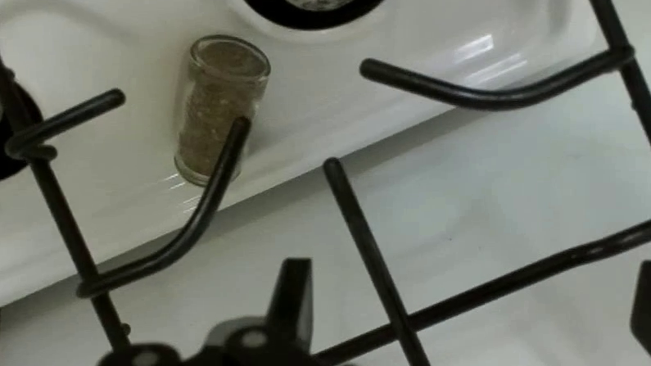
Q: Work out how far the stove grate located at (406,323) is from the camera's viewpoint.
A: Approx. 211 mm.
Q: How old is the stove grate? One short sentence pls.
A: Can't tell its age from the photo.
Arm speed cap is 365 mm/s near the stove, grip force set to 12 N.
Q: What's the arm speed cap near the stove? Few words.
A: 365 mm/s
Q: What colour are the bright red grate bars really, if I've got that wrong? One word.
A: Black
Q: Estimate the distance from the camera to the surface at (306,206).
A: Approx. 452 mm.
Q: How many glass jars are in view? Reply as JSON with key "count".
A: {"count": 1}
